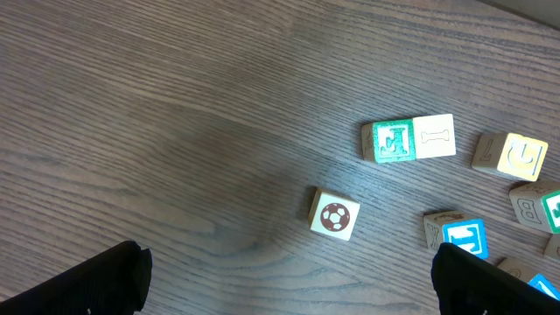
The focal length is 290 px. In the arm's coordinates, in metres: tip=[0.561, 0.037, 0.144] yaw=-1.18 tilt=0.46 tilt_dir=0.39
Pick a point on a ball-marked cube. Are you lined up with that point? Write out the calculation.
Ball-marked cube: at (333, 213)
Going straight down, the gripper lands at: (279, 198)
Error right in the image ~ 0.040 m
Error up in the image ~ -0.007 m
Image right, in the arm's axes = (cos(yaw), sin(yaw)) = (cos(-1.18), sin(-1.18)) = (0.381, -0.925)
Image up, in the arm's axes = (-sin(yaw), cos(yaw)) = (0.925, 0.381)
Move = error right * image right + error up * image up = 0.040 * (0.381, -0.925) + (-0.007) * (0.925, 0.381) = (0.009, -0.040) m
Goal = tip + move = (0.561, 0.037) + (0.009, -0.040) = (0.570, -0.003) m
Distance to move = sqrt(0.009**2 + (-0.040)**2) = 0.041 m
Lined up (within 0.02 m)? 0.041 >= 0.02, so no
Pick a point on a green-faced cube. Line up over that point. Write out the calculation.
Green-faced cube: at (388, 136)
Going straight down, the gripper lands at: (279, 198)
Error right in the image ~ 0.079 m
Error up in the image ~ 0.051 m
Image right, in the arm's axes = (cos(yaw), sin(yaw)) = (cos(-1.18), sin(-1.18)) = (0.381, -0.925)
Image up, in the arm's axes = (-sin(yaw), cos(yaw)) = (0.925, 0.381)
Move = error right * image right + error up * image up = 0.079 * (0.381, -0.925) + 0.051 * (0.925, 0.381) = (0.077, -0.054) m
Goal = tip + move = (0.561, 0.037) + (0.077, -0.054) = (0.638, -0.017) m
Distance to move = sqrt(0.077**2 + (-0.054)**2) = 0.094 m
Lined up to begin with (within 0.02 m)? 0.094 >= 0.02, so no
